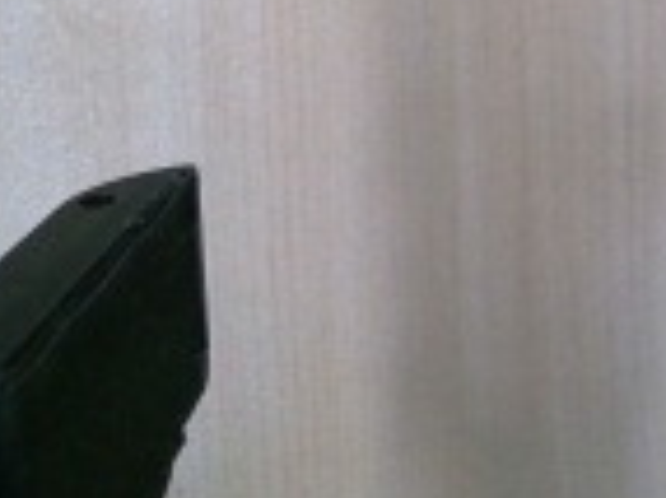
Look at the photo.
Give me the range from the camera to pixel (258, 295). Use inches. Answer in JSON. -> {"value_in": 6.3}
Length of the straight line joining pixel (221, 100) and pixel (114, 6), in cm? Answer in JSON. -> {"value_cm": 2.0}
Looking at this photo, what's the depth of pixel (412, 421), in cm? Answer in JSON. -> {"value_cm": 16.2}
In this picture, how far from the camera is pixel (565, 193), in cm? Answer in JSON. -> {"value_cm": 15.2}
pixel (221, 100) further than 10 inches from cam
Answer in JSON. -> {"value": false}
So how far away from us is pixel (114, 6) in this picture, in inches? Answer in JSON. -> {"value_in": 6.0}
